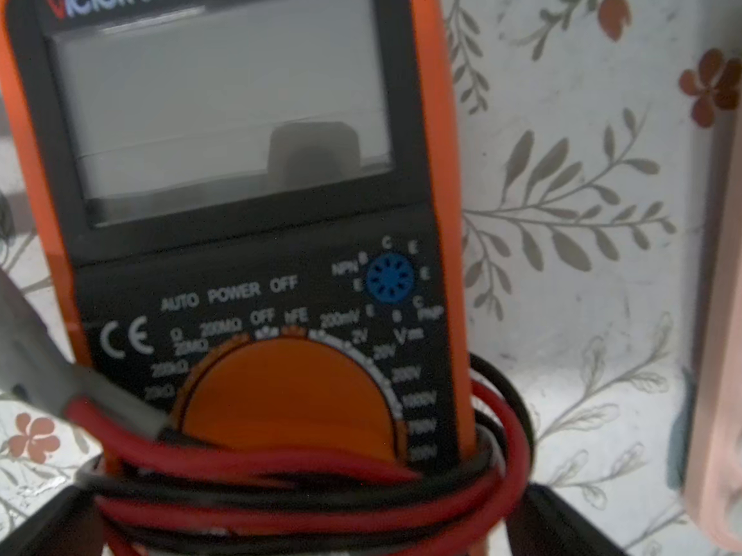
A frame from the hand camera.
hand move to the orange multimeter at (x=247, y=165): Left: 1.2 cm / up: 6.8 cm / forward: 1.4 cm.
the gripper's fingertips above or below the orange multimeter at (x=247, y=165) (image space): Below.
